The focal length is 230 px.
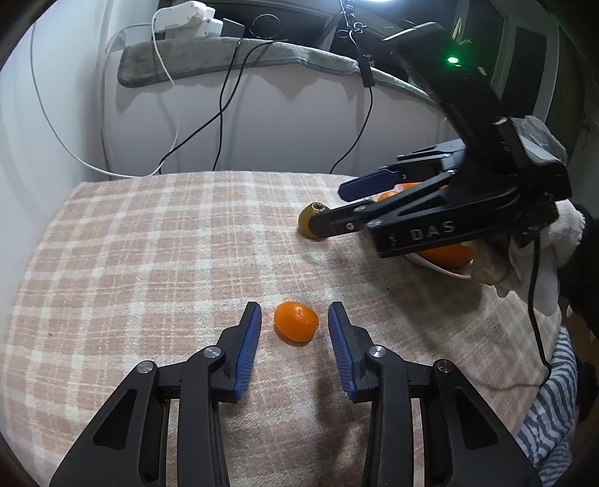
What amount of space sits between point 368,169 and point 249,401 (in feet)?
1.781

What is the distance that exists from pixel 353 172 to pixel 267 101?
0.268 m

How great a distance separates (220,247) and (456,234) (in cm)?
16.8

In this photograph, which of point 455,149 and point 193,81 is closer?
point 455,149

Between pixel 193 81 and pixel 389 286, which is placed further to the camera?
pixel 193 81

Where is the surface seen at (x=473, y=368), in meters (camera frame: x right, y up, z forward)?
(0.154, -0.103, 0.133)

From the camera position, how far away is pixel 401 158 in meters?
0.178

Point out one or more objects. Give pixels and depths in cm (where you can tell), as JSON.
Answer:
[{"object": "kumquat", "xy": [296, 322], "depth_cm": 13.1}, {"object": "green fruit", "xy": [309, 221]}]

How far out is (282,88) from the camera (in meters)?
0.341

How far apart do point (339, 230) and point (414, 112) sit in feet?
1.603

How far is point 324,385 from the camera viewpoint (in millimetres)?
120

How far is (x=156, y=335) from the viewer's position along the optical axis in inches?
4.65

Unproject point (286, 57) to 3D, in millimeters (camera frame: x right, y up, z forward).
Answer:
(-13, 318, 285)

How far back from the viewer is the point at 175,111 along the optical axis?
31.1cm

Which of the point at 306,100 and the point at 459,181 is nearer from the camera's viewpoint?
the point at 459,181

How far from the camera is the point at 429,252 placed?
0.196 meters

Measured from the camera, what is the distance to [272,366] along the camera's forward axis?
4.89 inches

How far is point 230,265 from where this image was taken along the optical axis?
17.3 centimetres
